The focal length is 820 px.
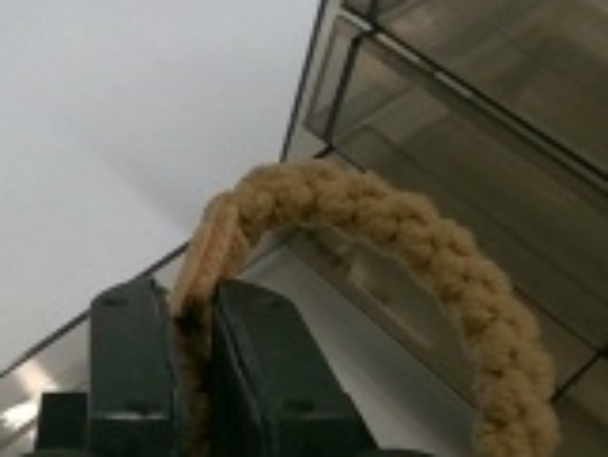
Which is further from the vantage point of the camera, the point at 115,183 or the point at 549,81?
the point at 115,183

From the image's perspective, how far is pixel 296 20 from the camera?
0.942 feet

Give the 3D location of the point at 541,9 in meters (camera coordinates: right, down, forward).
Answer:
(0.037, -0.035, 0.147)

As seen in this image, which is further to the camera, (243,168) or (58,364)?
(243,168)

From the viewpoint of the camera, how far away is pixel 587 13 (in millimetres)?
142

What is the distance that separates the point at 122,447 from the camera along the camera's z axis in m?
0.07

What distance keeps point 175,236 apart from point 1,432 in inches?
2.80

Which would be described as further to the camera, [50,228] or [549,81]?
[50,228]

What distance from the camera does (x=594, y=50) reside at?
0.473 ft

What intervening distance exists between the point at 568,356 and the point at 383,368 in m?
0.04

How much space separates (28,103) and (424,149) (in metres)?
0.13

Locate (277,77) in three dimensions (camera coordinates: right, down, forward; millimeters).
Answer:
(-10, -47, 267)

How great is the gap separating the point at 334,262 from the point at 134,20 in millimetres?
116

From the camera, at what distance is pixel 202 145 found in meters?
0.24

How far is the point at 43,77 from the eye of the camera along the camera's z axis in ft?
0.82

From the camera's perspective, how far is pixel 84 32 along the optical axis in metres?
0.27

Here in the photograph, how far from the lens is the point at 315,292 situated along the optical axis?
0.21 m
